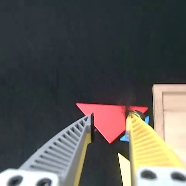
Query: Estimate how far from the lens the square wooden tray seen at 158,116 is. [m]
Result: 0.219 metres
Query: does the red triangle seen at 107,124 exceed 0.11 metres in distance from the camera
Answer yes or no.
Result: Yes
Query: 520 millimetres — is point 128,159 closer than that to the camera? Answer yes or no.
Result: Yes
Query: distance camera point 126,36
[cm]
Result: 24.8 centimetres
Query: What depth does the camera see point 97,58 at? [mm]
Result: 246 millimetres
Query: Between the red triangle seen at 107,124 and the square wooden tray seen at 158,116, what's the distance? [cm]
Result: 6.4 centimetres
